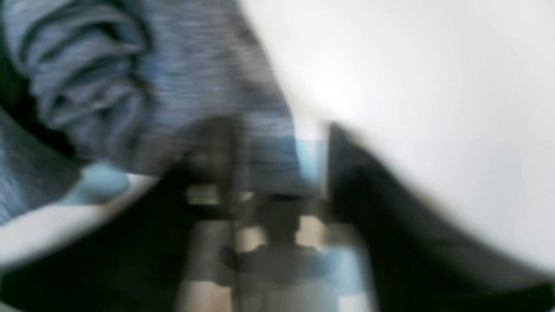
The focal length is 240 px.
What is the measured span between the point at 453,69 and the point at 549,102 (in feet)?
0.158

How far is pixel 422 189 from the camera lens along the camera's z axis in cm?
11.0

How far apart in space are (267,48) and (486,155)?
0.110 m

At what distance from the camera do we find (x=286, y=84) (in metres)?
0.100

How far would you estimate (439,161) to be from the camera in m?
0.108

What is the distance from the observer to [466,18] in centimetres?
9.9

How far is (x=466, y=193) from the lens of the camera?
0.364 ft

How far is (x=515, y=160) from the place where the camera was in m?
0.108

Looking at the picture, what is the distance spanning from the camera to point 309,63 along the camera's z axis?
102mm

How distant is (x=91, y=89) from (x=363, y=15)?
0.111 metres

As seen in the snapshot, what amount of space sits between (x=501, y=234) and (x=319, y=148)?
0.341 ft

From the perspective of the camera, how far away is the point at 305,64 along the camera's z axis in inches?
4.02

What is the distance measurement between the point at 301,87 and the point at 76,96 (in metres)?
0.087

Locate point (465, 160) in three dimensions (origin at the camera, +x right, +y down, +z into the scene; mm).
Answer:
(86, 2, 108)

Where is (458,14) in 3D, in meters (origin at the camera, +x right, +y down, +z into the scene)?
(0.076, -0.060, 0.099)

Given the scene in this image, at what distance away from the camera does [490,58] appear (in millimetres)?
101

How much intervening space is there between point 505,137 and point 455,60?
4.3cm

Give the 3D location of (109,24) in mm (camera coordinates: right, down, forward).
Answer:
(-61, -48, 85)
